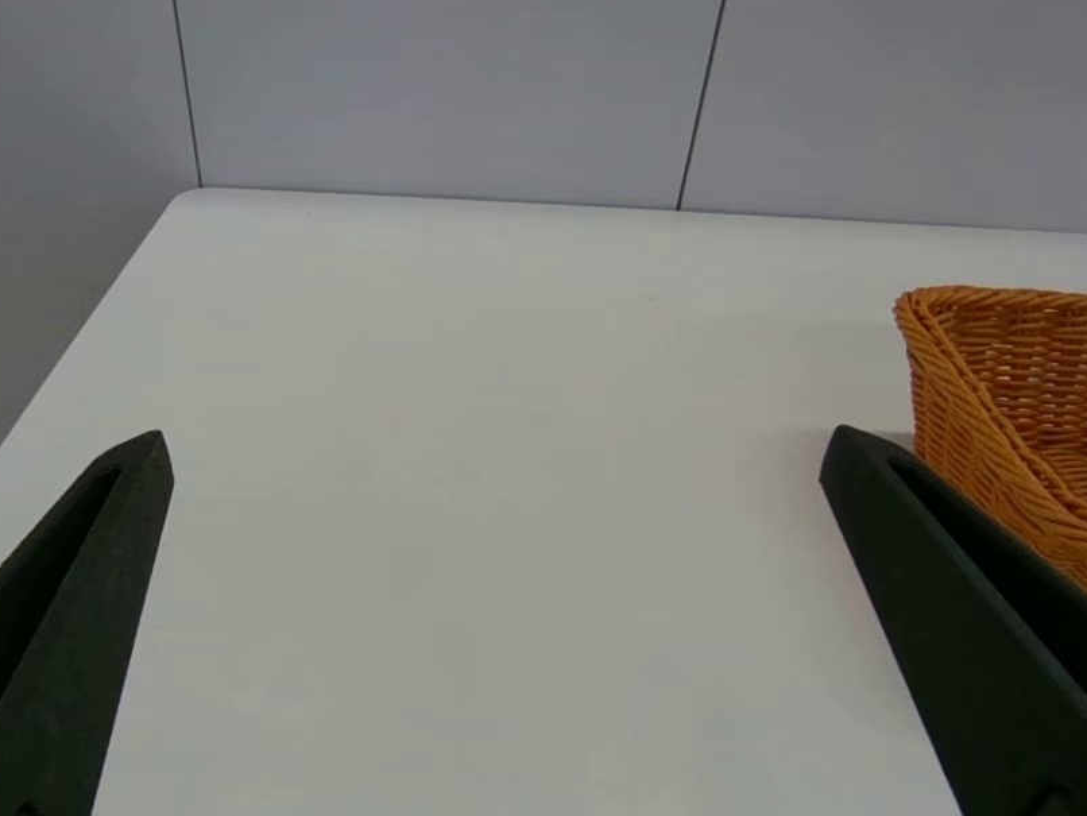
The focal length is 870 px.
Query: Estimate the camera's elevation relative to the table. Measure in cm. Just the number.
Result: 29.2
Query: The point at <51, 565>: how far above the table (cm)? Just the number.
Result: 22.2
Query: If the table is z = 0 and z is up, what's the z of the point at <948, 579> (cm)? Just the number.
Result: 22.5
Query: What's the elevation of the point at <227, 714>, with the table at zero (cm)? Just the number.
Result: 0.0
